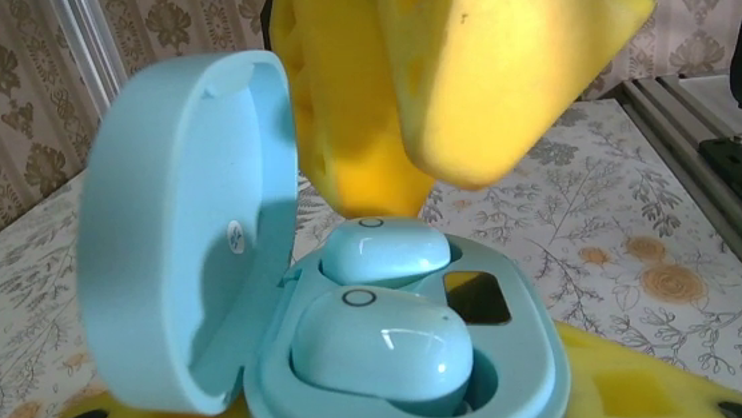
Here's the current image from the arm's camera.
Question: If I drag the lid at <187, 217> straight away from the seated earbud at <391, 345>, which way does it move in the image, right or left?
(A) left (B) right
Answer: A

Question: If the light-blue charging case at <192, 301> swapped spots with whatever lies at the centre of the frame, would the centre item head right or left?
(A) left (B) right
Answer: A

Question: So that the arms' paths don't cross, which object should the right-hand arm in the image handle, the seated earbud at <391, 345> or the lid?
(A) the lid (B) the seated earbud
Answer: B

